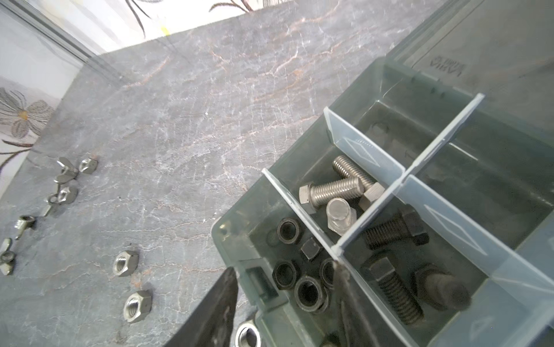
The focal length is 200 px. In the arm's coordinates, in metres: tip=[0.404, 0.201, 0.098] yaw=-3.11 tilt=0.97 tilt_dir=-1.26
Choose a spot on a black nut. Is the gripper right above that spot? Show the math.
Black nut: pixel (285, 273)
Spot straight below the gripper: (310, 274)
Offset right in the image ≈ -0.025 m
Offset up in the image ≈ 0.000 m
Image right, in the arm's axes = (cos(yaw), sin(yaw)) = (cos(-3.11), sin(-3.11)) = (-1.000, -0.032)
Image up, in the arm's axes = (-sin(yaw), cos(yaw)) = (0.032, -1.000)
Move = offset right · image right + offset up · image up = -0.025 · (-1.000, -0.032) + 0.000 · (0.032, -1.000) = (0.025, 0.001) m
Goal = tip + move = (0.404, 0.201) + (0.025, 0.001) = (0.429, 0.202) m
Length of the move = √(0.025² + 0.001²) = 0.025 m
Lined up (within 0.02 m)? 0.025 ≥ 0.02, so no
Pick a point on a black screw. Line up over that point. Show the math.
Black screw: pixel (402, 227)
Spot straight below the gripper: (310, 274)
Offset right in the image ≈ 0.066 m
Offset up in the image ≈ 0.028 m
Image right, in the arm's axes = (cos(yaw), sin(yaw)) = (cos(-3.11), sin(-3.11)) = (-1.000, -0.032)
Image up, in the arm's axes = (-sin(yaw), cos(yaw)) = (0.032, -1.000)
Move = offset right · image right + offset up · image up = 0.066 · (-1.000, -0.032) + 0.028 · (0.032, -1.000) = (-0.065, -0.030) m
Goal = tip + move = (0.404, 0.201) + (-0.065, -0.030) = (0.339, 0.171) m
Length of the move = √((-0.065)² + (-0.030)²) = 0.072 m
Already lined up (within 0.02 m)? 0.072 ≥ 0.02, so no
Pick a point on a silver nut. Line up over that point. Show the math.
Silver nut: pixel (137, 307)
Spot straight below the gripper: (310, 274)
Offset right in the image ≈ -0.200 m
Offset up in the image ≈ -0.032 m
Image right, in the arm's axes = (cos(yaw), sin(yaw)) = (cos(-3.11), sin(-3.11)) = (-1.000, -0.032)
Image up, in the arm's axes = (-sin(yaw), cos(yaw)) = (0.032, -1.000)
Move = offset right · image right + offset up · image up = -0.200 · (-1.000, -0.032) + (-0.032) · (0.032, -1.000) = (0.199, 0.038) m
Goal = tip + move = (0.404, 0.201) + (0.199, 0.038) = (0.603, 0.239) m
Length of the move = √(0.199² + 0.038²) = 0.203 m
Already lined up (within 0.02 m)? 0.203 ≥ 0.02, so no
